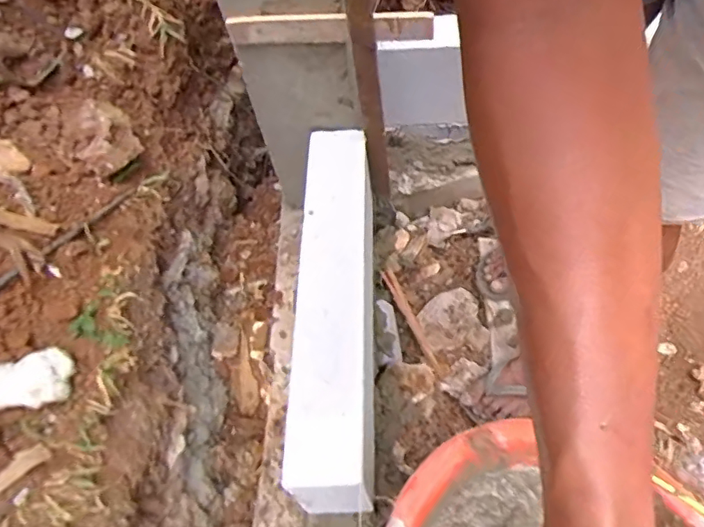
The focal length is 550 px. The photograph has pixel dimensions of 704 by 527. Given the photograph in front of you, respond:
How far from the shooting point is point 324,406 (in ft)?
2.35

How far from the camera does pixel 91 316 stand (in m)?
0.80

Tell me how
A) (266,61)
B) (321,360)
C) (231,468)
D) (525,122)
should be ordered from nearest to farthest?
(525,122) → (321,360) → (266,61) → (231,468)

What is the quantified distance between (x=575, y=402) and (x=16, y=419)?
74.2 cm

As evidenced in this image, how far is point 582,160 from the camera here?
0.22 m

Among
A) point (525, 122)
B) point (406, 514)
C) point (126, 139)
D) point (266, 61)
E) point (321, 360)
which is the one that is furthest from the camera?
point (126, 139)

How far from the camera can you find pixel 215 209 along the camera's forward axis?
4.172 ft

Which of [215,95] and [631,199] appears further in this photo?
[215,95]

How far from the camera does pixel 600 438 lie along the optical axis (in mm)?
215

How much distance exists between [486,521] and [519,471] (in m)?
0.06

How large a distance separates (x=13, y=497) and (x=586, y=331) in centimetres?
74.1

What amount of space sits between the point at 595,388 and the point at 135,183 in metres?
0.88

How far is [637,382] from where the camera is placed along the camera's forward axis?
222mm

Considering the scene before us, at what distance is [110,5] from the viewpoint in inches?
42.17

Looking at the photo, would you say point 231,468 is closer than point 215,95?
Yes

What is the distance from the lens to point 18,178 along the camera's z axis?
0.86 metres

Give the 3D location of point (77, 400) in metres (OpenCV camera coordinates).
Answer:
(-0.355, 0.178, 0.756)

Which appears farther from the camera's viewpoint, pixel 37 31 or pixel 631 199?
pixel 37 31

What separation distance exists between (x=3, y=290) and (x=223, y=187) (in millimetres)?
597

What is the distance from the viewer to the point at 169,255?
104.4cm

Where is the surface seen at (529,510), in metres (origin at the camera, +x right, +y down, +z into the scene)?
(0.174, 0.239, 0.528)

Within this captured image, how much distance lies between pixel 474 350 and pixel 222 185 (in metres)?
0.70

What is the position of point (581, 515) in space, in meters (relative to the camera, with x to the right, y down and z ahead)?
(0.091, 0.100, 0.214)
